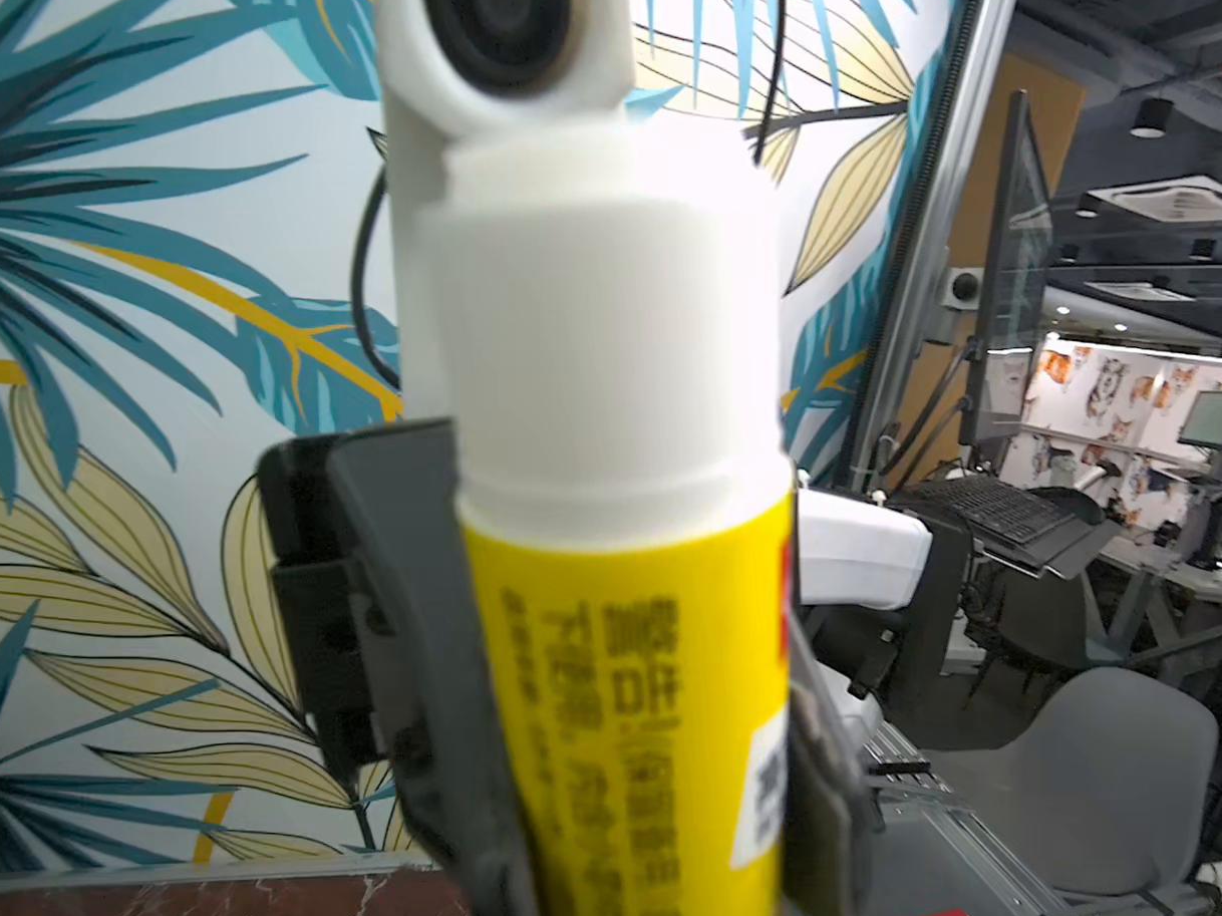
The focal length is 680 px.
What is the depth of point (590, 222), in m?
0.034
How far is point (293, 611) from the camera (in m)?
0.114
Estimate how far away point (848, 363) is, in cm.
67.8
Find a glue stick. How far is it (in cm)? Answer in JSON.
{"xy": [598, 230], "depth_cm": 3.5}
